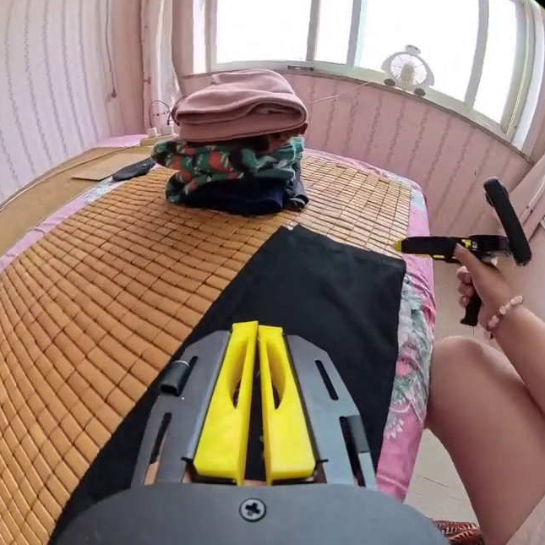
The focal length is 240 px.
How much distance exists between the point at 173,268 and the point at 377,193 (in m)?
0.653

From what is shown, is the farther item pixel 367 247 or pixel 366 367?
pixel 367 247

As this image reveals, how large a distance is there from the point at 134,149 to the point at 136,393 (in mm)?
1312

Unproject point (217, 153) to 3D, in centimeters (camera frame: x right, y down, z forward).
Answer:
(-11.5, -26.4, 48.8)

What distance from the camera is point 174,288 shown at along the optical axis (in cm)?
37.1

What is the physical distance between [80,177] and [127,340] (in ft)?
3.370

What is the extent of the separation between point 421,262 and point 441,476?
0.835 meters

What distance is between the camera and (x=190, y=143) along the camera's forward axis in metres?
0.483

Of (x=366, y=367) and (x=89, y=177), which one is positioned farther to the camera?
(x=89, y=177)

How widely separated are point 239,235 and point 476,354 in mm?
482

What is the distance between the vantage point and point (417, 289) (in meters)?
0.409

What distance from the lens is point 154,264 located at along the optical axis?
1.358 feet

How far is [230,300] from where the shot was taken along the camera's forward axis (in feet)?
1.141

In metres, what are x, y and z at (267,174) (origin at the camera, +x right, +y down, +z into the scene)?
(-0.010, -0.227, 0.536)

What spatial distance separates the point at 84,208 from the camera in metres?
0.608

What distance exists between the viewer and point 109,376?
250mm

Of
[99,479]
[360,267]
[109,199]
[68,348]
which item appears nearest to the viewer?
[99,479]

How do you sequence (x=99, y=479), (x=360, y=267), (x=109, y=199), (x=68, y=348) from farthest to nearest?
1. (x=109, y=199)
2. (x=360, y=267)
3. (x=68, y=348)
4. (x=99, y=479)

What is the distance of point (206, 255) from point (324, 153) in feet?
2.788

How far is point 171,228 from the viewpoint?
50.3cm

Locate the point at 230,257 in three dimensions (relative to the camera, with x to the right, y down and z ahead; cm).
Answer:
(-7.6, -2.9, 43.2)

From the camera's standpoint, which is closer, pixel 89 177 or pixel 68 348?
pixel 68 348

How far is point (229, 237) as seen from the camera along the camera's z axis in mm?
482
